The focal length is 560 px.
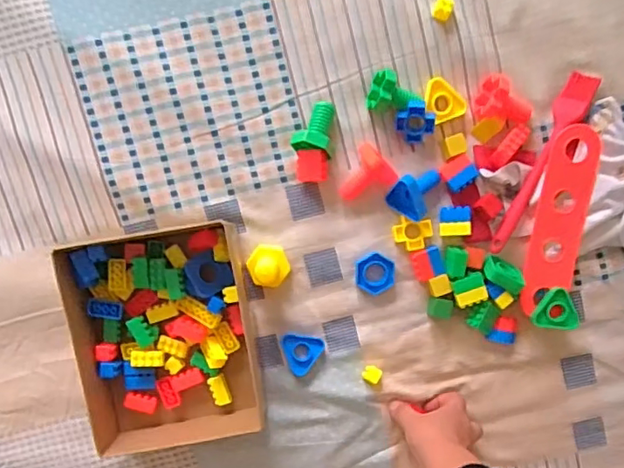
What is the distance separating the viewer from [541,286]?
59.9 cm

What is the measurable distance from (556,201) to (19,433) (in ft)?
2.092

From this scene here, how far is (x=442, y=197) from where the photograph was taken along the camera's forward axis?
2.009ft

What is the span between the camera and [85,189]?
0.599m

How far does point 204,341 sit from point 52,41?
0.338 metres

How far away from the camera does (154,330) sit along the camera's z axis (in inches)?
22.83

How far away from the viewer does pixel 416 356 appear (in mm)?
615

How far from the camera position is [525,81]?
61.3cm

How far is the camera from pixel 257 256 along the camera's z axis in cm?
59.6

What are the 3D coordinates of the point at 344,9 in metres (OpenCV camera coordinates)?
(0.033, -0.225, 0.611)

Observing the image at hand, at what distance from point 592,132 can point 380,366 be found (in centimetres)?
32.4

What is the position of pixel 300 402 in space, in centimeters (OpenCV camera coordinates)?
(-1.3, 18.9, 60.4)

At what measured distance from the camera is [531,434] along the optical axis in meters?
0.619

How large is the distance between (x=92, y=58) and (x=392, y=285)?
15.10 inches

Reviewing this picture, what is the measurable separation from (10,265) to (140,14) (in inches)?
11.53

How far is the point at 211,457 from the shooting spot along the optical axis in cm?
60.3

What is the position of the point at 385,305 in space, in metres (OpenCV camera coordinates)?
(0.081, 0.080, 0.612)

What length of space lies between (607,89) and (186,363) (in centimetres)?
52.9
